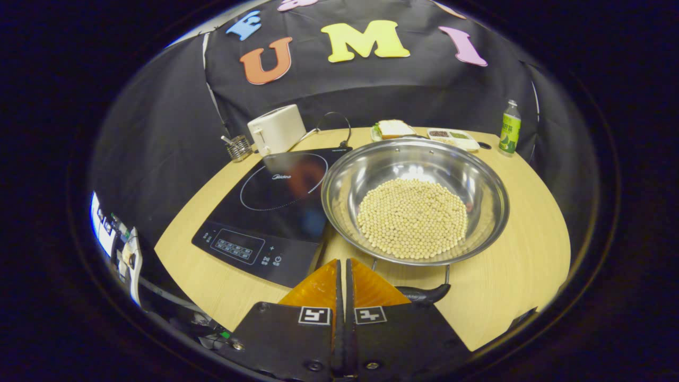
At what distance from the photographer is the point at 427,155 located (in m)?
0.309

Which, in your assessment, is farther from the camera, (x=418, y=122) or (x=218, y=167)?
(x=218, y=167)

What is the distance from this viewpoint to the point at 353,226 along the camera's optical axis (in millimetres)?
246

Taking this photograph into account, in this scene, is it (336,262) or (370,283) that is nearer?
(370,283)

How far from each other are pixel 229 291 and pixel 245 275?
0.051 meters

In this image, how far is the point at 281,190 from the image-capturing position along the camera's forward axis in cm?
30.7

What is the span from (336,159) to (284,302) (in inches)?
12.93

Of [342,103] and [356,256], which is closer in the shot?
[356,256]

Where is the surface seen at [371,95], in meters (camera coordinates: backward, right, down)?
(-0.625, 0.135, -0.497)

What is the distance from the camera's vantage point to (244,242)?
0.710ft

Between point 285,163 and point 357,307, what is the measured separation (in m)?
0.385

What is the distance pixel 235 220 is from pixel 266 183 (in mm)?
113

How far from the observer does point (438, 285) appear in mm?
168

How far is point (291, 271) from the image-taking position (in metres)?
0.176

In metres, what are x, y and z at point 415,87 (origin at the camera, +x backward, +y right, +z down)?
(-0.544, 0.323, -0.525)

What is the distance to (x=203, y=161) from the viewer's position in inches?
30.70

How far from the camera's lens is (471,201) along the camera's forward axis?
23.0 cm

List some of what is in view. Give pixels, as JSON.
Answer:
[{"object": "flat black glass induction cooktop", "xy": [275, 212]}]
